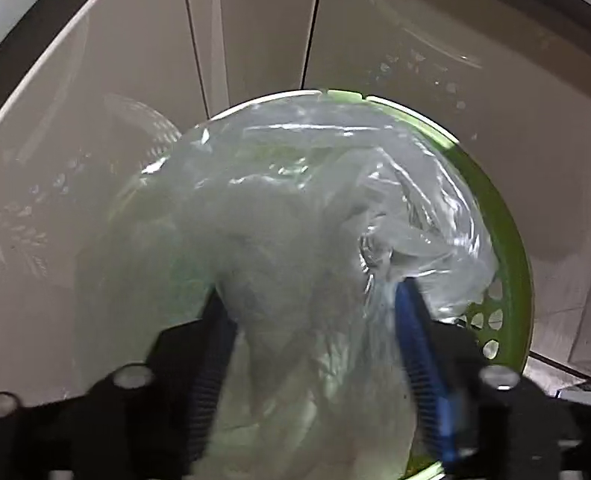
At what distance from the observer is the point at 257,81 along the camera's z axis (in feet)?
1.353

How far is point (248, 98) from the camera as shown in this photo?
450 mm

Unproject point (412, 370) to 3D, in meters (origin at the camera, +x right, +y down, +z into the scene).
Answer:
(0.025, 0.029, 0.097)

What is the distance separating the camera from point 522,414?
70mm

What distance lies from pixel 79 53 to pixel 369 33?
18.7cm

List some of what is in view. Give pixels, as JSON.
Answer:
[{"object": "clear plastic bag", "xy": [309, 235]}]

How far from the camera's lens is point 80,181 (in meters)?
0.270

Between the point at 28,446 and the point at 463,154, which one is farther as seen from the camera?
the point at 463,154

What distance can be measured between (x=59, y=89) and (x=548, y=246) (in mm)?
452

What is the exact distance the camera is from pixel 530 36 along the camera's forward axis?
21.4cm

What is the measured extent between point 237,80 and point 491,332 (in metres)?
0.320

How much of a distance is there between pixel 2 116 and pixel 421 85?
0.267 metres

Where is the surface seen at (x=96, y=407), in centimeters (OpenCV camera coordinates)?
(-3.6, 3.1, 7.4)

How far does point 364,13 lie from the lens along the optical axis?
0.879ft

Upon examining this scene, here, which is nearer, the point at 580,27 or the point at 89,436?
the point at 89,436

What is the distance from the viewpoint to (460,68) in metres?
0.271

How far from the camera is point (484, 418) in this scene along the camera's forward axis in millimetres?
75

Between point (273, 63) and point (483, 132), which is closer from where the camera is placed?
point (483, 132)
